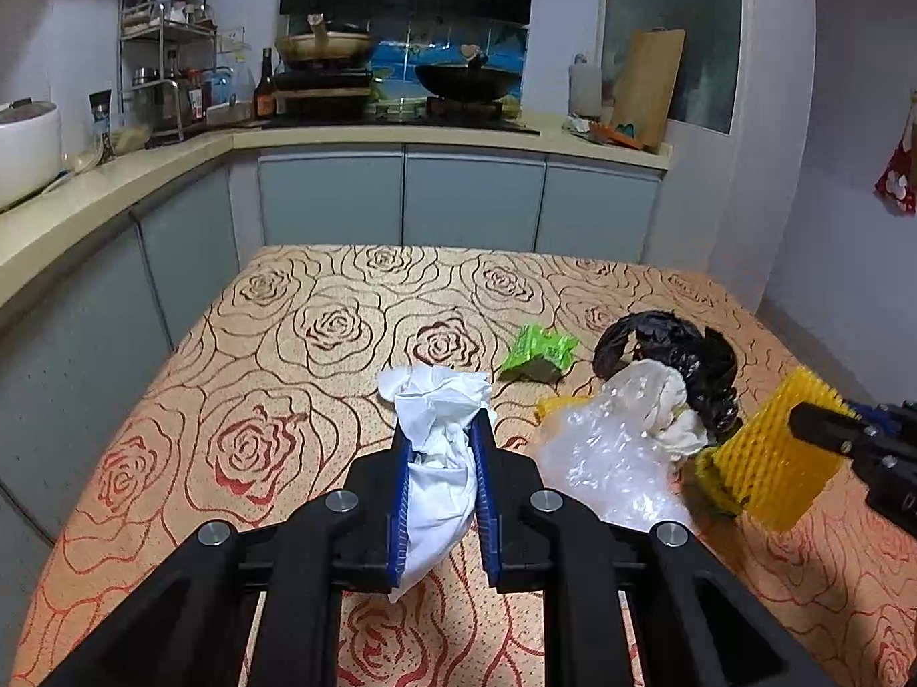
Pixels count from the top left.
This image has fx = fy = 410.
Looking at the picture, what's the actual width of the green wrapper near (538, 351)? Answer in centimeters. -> 4.9
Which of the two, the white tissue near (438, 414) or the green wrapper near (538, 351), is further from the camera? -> green wrapper
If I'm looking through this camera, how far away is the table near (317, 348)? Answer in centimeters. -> 33.1
